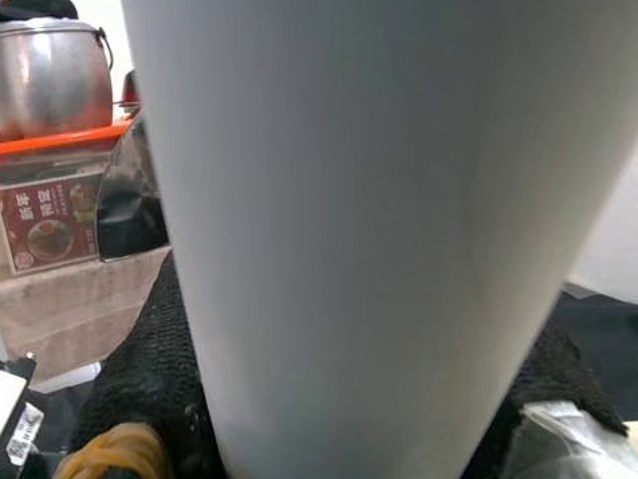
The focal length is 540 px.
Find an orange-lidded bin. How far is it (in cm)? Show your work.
Position in the image: (31, 189)
Edge pixels: (35, 138), (57, 266)
Span in pixels = √((57 − 35)² + (266 − 138)²) = 130 px
Actual span ≈ 25.4 cm
Distance = focal length × actual span / span in pixels = 540 × 25.4 / 130 = 105.5 cm
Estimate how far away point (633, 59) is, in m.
0.04
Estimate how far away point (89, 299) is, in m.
1.08
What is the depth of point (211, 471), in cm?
6.5
